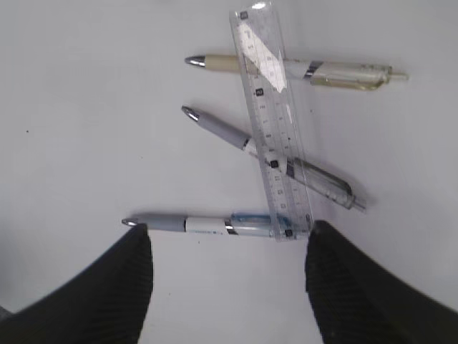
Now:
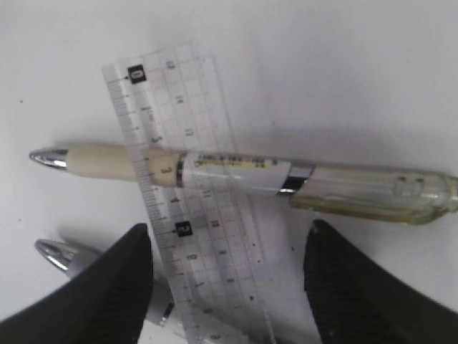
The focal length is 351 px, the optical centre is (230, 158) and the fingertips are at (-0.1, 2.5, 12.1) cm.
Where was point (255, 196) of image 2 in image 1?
[293, 79]
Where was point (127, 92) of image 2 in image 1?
[238, 23]
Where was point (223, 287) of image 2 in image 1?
[277, 123]
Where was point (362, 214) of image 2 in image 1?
[344, 85]
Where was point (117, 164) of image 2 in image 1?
[230, 61]
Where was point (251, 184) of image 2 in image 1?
[292, 71]
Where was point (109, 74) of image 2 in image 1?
[231, 15]
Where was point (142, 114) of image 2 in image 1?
[245, 34]
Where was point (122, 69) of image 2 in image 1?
[237, 13]
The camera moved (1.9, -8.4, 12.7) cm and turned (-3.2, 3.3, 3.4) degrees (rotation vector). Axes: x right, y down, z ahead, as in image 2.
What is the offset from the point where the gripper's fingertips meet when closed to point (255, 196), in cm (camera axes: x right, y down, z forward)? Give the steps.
Match in image 1: (293, 79)
Lens distortion: small
Corrected for the turn = (293, 79) rotated by (3.2, -3.3, -3.4) degrees = (268, 56)
Disparity in y = 56 - 196 = -140 px
Pixels from centre = 56 - 158 = -102 px
Depth = (focal length * move down - pixels from centre * move ahead) / disparity = (351 * (-8.4) - (-102) * 12.7) / (-140) = (-2948.4 - (-1295.4)) / (-140) = -1653 / (-140) = 11.8 cm
Right of the camera = (x - centre x) * depth / focal length = (255 - 230) * 11.8 / 351 = 0.8 cm
Down from the camera = (y - centre y) * depth / focal length = (196 - 158) * 11.8 / 351 = 1.3 cm
Offset = (right, down, depth) - fingertips = (0.8, 1.3, 11.8) - (-0.1, 2.5, 12.1) = (0.9, -1.2, -0.3) cm
Would the fingertips close on that exact spot? maybe
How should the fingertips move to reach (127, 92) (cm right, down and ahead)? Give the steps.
Match in image 1: (238, 23)
Lens distortion: small
Corrected for the turn = (238, 23) rotated by (3.2, -3.3, -3.4) degrees = (209, 0)
Disparity in y = 0 - 92 = -92 px
Pixels from centre = 0 - 158 = -158 px
Depth = (focal length * move down - pixels from centre * move ahead) / disparity = (351 * (-8.4) - (-158) * 12.7) / (-92) = (-2948.4 - (-2006.6)) / (-92) = -941.8 / (-92) = 10.2 cm
Right of the camera = (x - centre x) * depth / focal length = (127 - 230) * 10.2 / 351 = -3.0 cm
Down from the camera = (y - centre y) * depth / focal length = (92 - 158) * 10.2 / 351 = -1.9 cm
Offset = (right, down, depth) - fingertips = (-3.0, -1.9, 10.2) - (-0.1, 2.5, 12.1) = (-2.9, -4.4, -1.9) cm
Would the fingertips close on that exact spot? no
